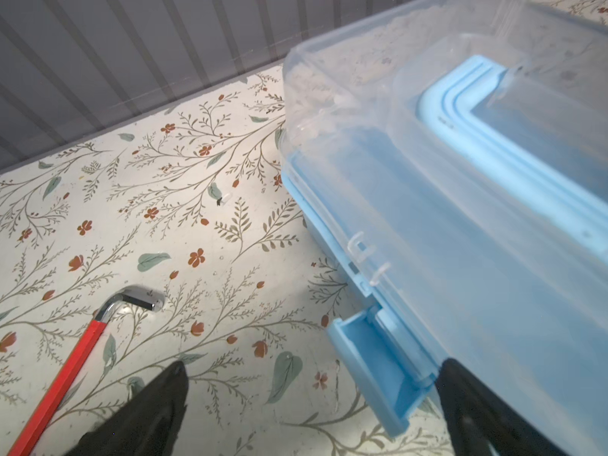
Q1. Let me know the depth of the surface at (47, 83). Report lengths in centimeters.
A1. 33.7cm

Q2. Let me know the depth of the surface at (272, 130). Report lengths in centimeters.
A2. 30.8cm

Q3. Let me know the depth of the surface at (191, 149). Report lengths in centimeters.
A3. 31.4cm

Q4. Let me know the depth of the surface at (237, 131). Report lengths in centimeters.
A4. 31.7cm

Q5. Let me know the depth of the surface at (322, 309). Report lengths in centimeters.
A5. 20.0cm

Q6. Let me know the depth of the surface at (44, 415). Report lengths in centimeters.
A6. 19.3cm

